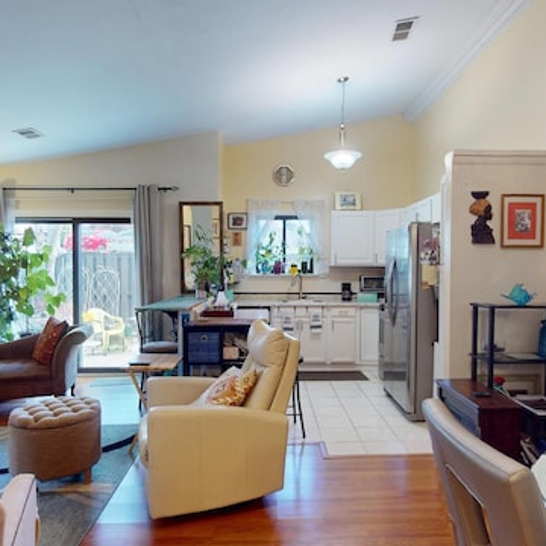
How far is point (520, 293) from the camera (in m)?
3.079
